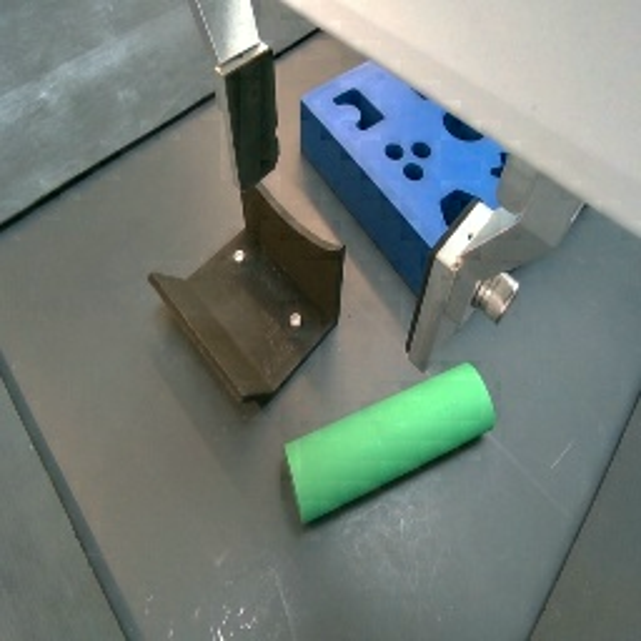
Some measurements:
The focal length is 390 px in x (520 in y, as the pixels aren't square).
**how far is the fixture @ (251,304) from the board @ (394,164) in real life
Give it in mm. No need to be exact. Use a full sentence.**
A straight line from the board @ (394,164) to the fixture @ (251,304) would be 163 millimeters long.

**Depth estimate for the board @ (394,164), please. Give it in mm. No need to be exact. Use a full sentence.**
The camera is separated from the board @ (394,164) by 361 millimeters.

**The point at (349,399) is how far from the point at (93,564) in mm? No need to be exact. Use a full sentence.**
distance from the point at (93,564) to the point at (349,399) is roughly 199 millimeters

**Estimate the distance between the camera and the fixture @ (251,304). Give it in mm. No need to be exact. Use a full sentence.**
Measured from the camera, the fixture @ (251,304) is 344 millimeters away.

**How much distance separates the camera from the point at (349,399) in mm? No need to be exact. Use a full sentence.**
In camera coordinates, the point at (349,399) has a depth of 313 millimeters.

